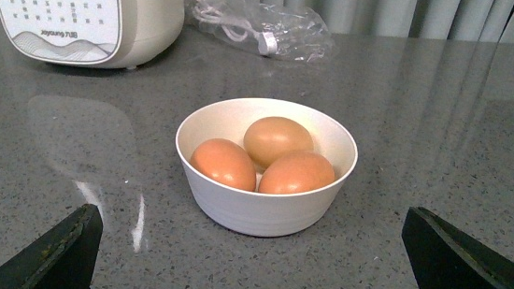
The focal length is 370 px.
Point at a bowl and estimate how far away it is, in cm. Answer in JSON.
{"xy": [249, 212], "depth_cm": 21.8}
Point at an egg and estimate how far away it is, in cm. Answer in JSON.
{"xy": [218, 158], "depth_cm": 24.0}
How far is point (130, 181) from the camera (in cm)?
28.3
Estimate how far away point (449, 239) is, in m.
0.083
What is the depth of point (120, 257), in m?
0.222
